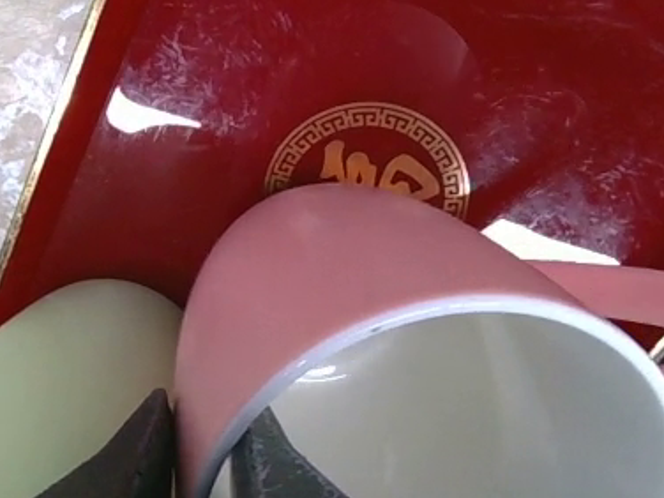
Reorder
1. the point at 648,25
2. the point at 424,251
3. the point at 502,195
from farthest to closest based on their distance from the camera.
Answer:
the point at 502,195
the point at 648,25
the point at 424,251

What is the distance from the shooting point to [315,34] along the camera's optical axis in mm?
188

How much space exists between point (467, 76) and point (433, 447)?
90 mm

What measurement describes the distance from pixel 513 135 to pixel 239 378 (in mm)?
119

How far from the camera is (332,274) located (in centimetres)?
12.0

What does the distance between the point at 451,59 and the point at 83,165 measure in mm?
100

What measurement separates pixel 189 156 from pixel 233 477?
0.125 m

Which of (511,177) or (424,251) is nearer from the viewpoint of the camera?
(424,251)

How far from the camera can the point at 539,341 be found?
0.489 feet

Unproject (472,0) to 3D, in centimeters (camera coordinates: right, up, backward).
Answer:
(3.2, 5.8, -18.5)

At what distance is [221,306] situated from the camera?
138 mm

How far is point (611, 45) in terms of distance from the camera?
0.190 metres

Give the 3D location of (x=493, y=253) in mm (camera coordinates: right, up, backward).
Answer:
(26, -1, -129)

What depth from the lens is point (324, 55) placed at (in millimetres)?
191

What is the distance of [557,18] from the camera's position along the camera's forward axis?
0.614 ft

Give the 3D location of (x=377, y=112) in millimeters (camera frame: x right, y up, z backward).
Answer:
(11, 35, -198)

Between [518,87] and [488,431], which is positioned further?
[518,87]

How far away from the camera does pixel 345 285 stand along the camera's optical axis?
0.115 meters

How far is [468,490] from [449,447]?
1.0 cm

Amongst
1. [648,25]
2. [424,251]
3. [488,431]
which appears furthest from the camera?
[648,25]

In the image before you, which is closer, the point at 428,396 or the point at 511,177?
the point at 428,396

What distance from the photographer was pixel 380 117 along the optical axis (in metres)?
0.198

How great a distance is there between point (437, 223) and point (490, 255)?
0.020 meters
